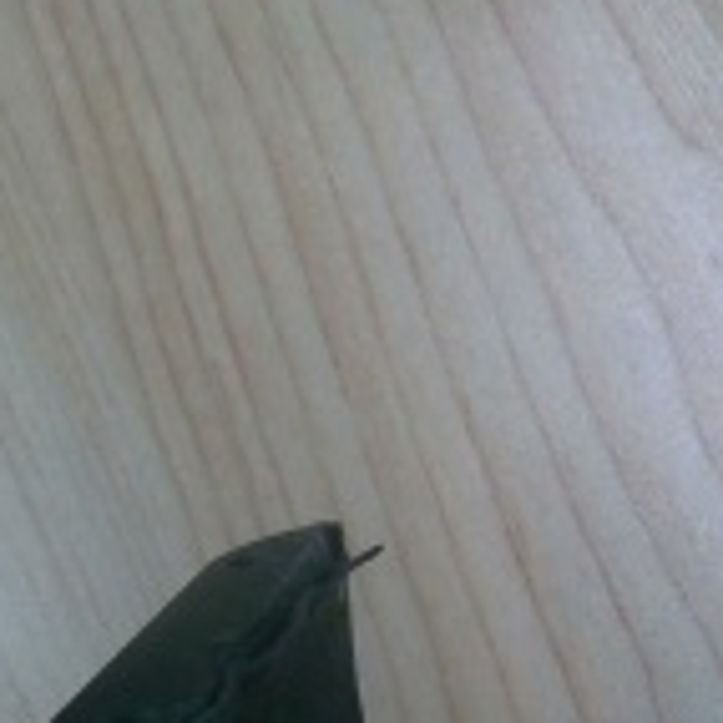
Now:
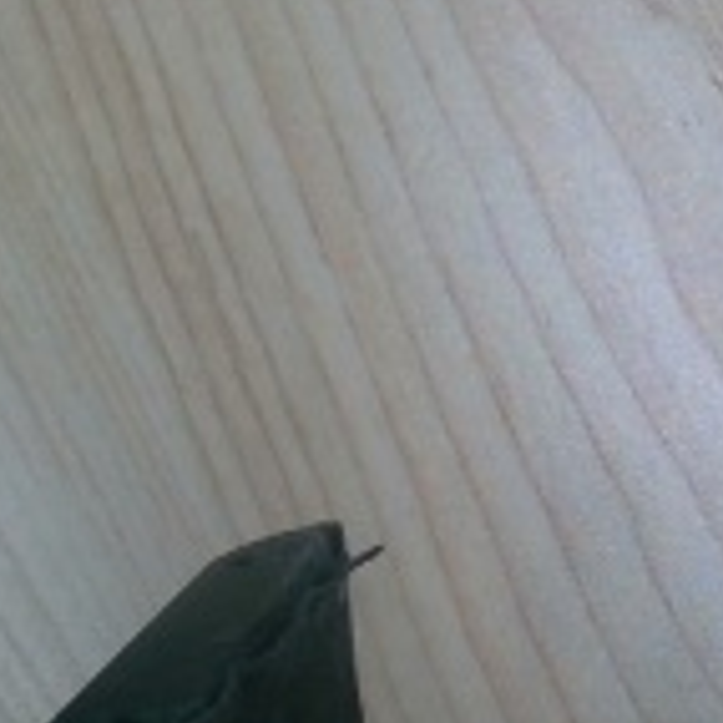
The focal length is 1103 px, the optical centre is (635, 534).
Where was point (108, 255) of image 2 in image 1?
[126, 382]
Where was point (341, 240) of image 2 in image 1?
[361, 374]
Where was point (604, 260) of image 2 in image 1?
[627, 403]
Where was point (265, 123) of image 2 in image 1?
[289, 250]
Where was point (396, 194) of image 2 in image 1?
[419, 328]
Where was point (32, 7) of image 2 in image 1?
[60, 122]
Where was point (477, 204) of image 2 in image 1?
[501, 341]
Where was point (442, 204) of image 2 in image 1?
[465, 340]
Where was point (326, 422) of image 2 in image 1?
hidden
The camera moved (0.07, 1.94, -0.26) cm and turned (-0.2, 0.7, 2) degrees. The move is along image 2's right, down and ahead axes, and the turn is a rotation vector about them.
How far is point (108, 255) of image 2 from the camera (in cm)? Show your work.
Match in image 1: (126, 382)
Lens distortion: small
With the camera's turn undone = (126, 382) rotated by (0.2, -0.7, -2) degrees = (104, 395)
Disparity in y = 395 − 255 = 140 px
Pixels from centre = 395 − 534 = -139 px
Depth = (focal length × move down − pixels from centre × move ahead) / disparity = (1103 × 1.94 − (-139) × (-0.26)) / 140 = (2139.82 − 36.14) / 140 = 2103.68 / 140 = 15.0 cm
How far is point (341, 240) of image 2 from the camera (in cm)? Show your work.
Match in image 1: (361, 374)
Lens distortion: small
With the camera's turn undone = (361, 374) rotated by (0.2, -0.7, -2) degrees = (341, 379)
Disparity in y = 379 − 240 = 139 px
Pixels from centre = 379 − 534 = -155 px
Depth = (focal length × move down − pixels from centre × move ahead) / disparity = (1103 × 1.94 − (-155) × (-0.26)) / 139 = (2139.82 − 40.3) / 139 = 2099.52 / 139 = 15.1 cm
